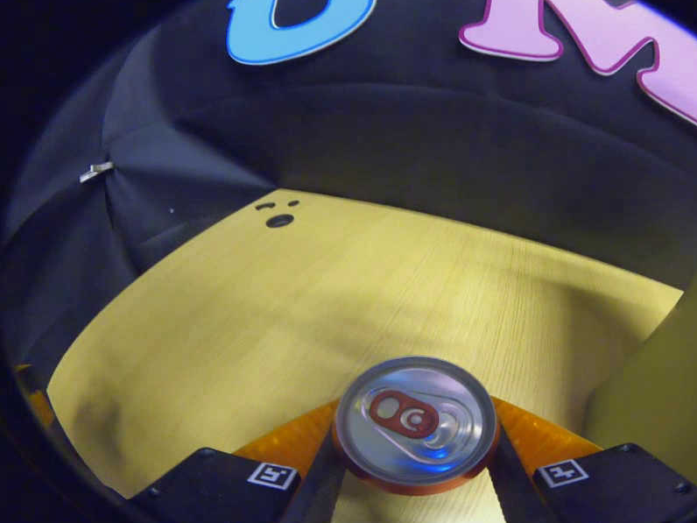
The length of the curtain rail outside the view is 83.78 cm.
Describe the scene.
A gripper with black and orange fingers holds a drink can with a silver top and a red pull tab over a pale yellow wood-grain surface. Dark sheeting surrounds the surface, with parts of large blue and pink letters on it. A few dark spots are visible near the surface's far corner.
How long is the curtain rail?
The curtain rail is 83.78 cm long.
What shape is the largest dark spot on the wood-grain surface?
Round, roughly oval
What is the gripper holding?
A drink can
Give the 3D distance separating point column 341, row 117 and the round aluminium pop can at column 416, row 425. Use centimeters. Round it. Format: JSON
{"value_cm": 46}
